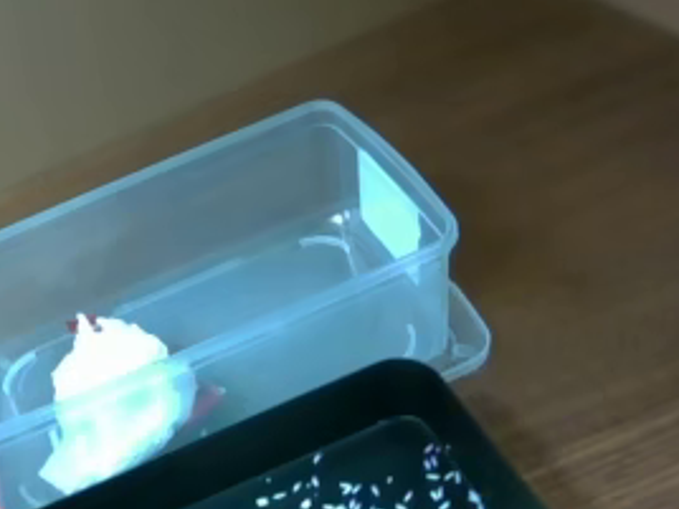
[request] Which is nearer to us in this shot, the surface at (x=649, y=284) or the surface at (x=406, y=87)? Use a full sentence.
[reply] Weighing the surface at (x=649, y=284) against the surface at (x=406, y=87) for camera distance, the nearer is the surface at (x=649, y=284).
[request] How distant is the surface at (x=558, y=46) from the surface at (x=649, y=284) in inches? Use a full sentence.
[reply] distance from the surface at (x=649, y=284) to the surface at (x=558, y=46) is roughly 11.7 in
[request] Distance from camera: which is greater, the surface at (x=558, y=46) or the surface at (x=525, y=449)? Use a full sentence.
[reply] Between the surface at (x=558, y=46) and the surface at (x=525, y=449), the object deeper in the scene is the surface at (x=558, y=46).
[request] What depth does the camera see the surface at (x=576, y=345) at in inches? Use a full sentence.
[reply] Relative to the camera, the surface at (x=576, y=345) sits at a depth of 20.7 in.
[request] depth of the surface at (x=429, y=320)
Answer in inches. Use a full sentence.
[reply] From the lens, the surface at (x=429, y=320) is about 19.4 in away.
[request] How far apart are the surface at (x=525, y=449) and the surface at (x=406, y=87) in real space, point to point in inches? Use a full sentence.
[reply] The actual distance between the surface at (x=525, y=449) and the surface at (x=406, y=87) is close to 15.5 in.
[request] What's the camera's distance to the surface at (x=500, y=213) in inches? Use a full sentence.
[reply] Measured from the camera, the surface at (x=500, y=213) is 24.6 in away.
[request] distance from the surface at (x=500, y=213) to the surface at (x=429, y=320) in inches? Use a full sentence.
[reply] Between the surface at (x=500, y=213) and the surface at (x=429, y=320), the distance is 6.2 in.
